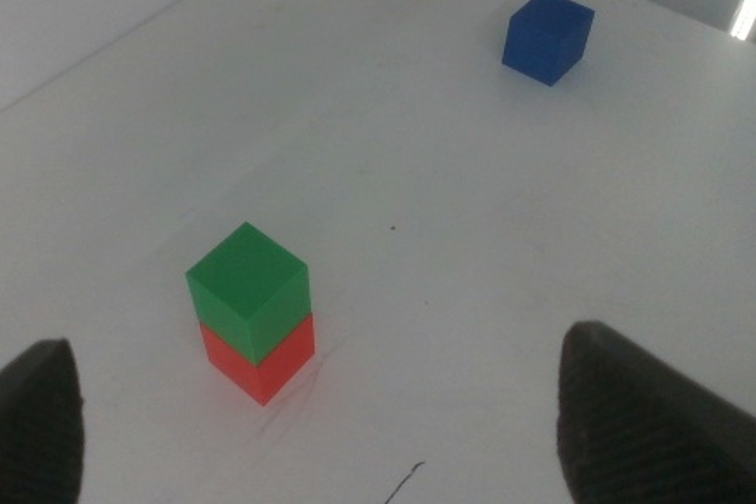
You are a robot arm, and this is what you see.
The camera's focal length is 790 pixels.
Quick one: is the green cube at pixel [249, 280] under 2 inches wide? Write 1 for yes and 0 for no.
0
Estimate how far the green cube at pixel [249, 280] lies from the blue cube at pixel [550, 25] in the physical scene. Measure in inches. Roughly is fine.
15
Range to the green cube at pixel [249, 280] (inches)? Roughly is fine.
18
